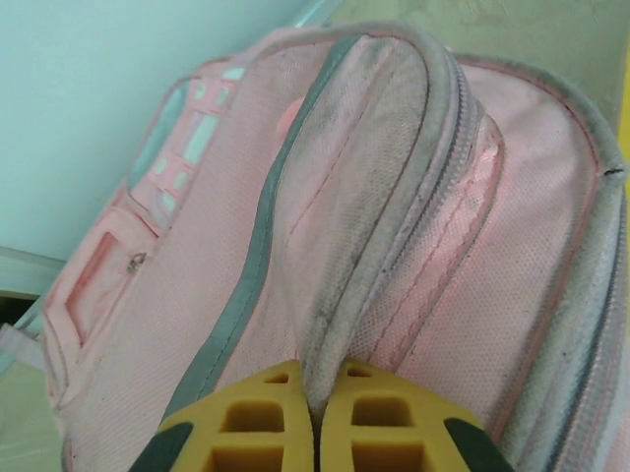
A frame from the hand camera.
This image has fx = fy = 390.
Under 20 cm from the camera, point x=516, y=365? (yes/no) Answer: yes
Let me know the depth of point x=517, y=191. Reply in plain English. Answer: The picture puts point x=517, y=191 at a depth of 10.6 cm.
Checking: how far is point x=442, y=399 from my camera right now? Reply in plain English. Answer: Point x=442, y=399 sits 6.9 cm from the camera.
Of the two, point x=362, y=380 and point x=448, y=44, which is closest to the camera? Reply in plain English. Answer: Comparing how far point x=362, y=380 and point x=448, y=44 are from the camera, the nearer is point x=362, y=380.
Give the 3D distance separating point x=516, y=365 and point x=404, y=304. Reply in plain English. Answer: Going straight from point x=516, y=365 to point x=404, y=304 covers 2.8 cm.
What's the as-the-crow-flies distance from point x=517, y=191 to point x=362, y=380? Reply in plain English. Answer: Taking depth into account, point x=517, y=191 and point x=362, y=380 are 6.9 cm apart.
